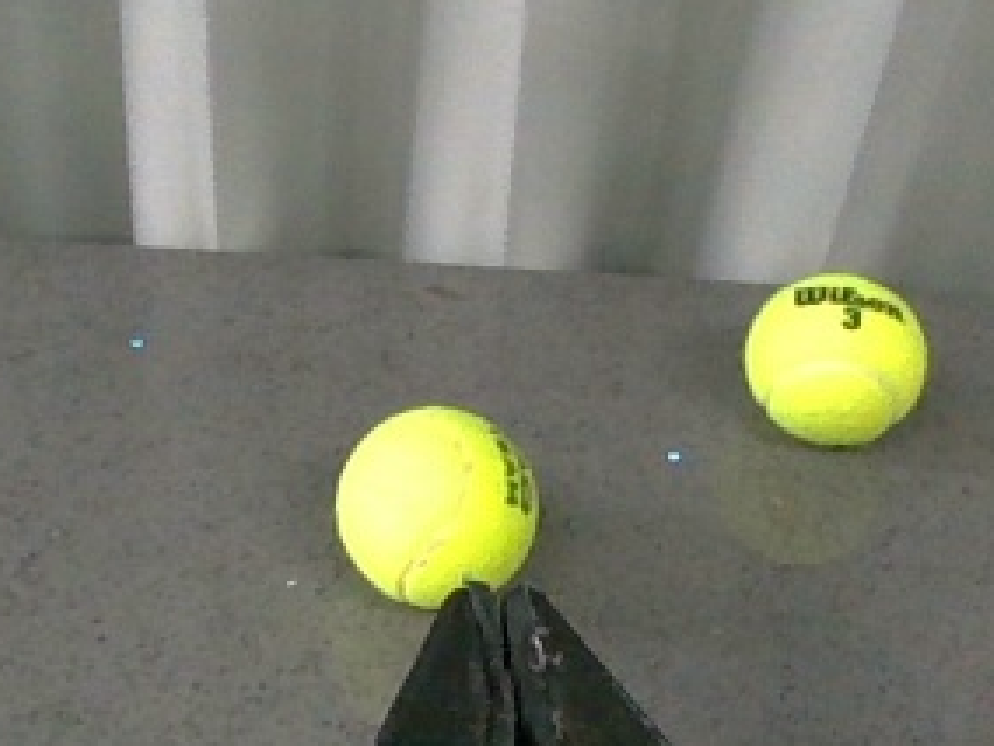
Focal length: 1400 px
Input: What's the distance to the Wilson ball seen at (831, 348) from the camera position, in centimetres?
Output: ~53.4 cm
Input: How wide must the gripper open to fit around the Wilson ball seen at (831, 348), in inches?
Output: ~2.6 in
